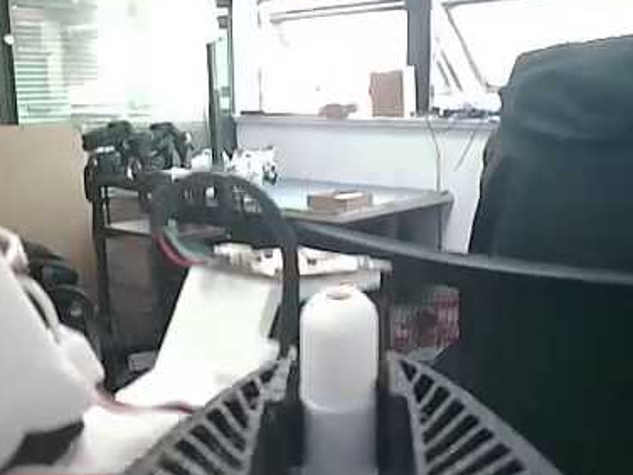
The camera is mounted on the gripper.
which farther the spot at pixel (154,17) vs the spot at pixel (5,164): The spot at pixel (154,17).
depth reading for the spot at pixel (273,88): 3.62 m.
larger camera distance the spot at pixel (420,101) or the spot at pixel (617,460): The spot at pixel (420,101).
the spot at pixel (17,39) distance from viewpoint: 3.33 m.
the spot at pixel (154,17)–the spot at pixel (17,39) distance: 0.59 m.
distance the spot at pixel (420,101) to the spot at pixel (5,164): 1.58 m.
the spot at pixel (532,213) range from camera: 0.81 m.
